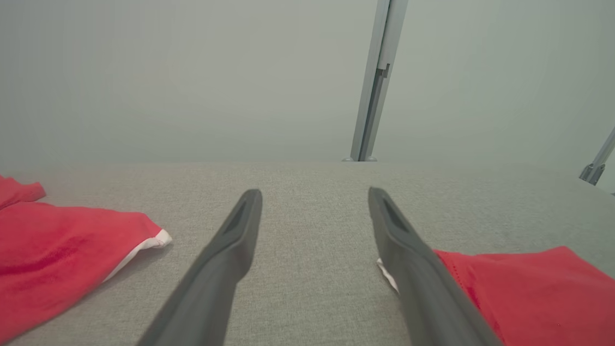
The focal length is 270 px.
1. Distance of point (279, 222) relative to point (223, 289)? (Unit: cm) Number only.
21.2
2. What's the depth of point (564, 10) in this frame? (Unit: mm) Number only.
642
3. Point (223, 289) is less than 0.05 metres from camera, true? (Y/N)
N
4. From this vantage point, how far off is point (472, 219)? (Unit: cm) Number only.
31.1
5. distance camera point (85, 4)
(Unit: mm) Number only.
489
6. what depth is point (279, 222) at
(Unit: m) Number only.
0.281
